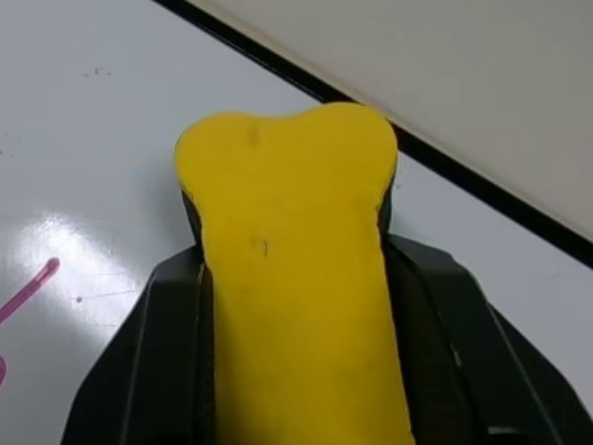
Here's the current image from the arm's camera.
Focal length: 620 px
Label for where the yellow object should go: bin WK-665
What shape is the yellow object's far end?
It is wide and rounded, with a slight dip in the middle.

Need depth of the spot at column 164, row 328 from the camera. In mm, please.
75 mm

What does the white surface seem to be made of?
It seems to be a smooth, glossy whiteboard-like material.

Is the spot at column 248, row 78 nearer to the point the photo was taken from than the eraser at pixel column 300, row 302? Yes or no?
No

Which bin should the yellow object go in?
Bin WK-665

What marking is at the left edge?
Pinkish-purple strokes

